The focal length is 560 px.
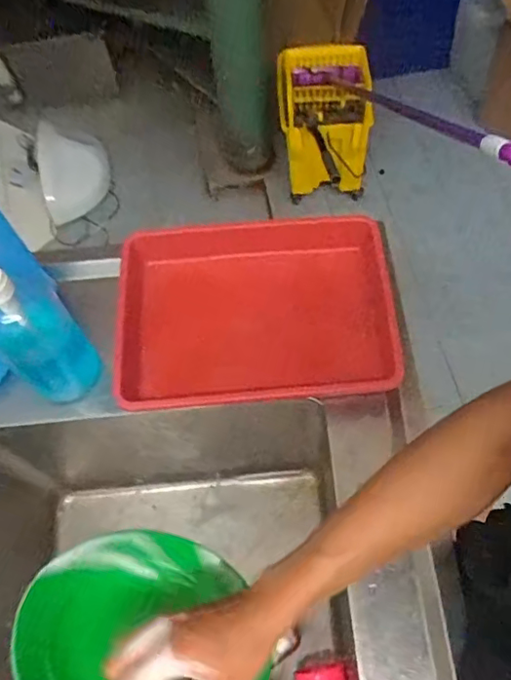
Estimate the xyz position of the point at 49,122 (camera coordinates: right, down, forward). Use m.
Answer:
(-0.739, -0.778, 2.135)

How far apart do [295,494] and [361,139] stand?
1.174 meters

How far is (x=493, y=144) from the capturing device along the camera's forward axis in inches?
29.54

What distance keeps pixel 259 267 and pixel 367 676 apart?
0.531 meters

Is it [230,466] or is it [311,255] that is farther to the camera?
[230,466]

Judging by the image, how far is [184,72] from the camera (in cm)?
187.4

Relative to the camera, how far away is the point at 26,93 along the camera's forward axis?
233.5 centimetres

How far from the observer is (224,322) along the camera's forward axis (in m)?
0.844

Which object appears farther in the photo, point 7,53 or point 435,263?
point 7,53

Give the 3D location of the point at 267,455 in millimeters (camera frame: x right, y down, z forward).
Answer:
(22, 195, 917)

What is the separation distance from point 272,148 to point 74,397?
4.706 feet

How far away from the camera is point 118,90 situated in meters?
2.007

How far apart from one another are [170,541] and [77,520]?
1.462 feet

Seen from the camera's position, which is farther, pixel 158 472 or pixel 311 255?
pixel 158 472

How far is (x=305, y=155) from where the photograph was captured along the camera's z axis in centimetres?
179.3

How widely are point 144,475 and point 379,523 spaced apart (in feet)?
1.946

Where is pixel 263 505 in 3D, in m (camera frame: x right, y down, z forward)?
(0.015, 0.284, 0.931)

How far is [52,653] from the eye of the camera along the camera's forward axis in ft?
1.415

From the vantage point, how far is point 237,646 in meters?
0.404

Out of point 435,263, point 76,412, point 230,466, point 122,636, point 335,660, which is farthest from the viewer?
point 435,263

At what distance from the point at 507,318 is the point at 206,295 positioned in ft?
3.938

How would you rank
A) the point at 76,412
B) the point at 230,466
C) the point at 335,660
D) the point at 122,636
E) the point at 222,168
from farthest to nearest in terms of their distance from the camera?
the point at 222,168
the point at 230,466
the point at 335,660
the point at 76,412
the point at 122,636

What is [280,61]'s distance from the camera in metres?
1.663
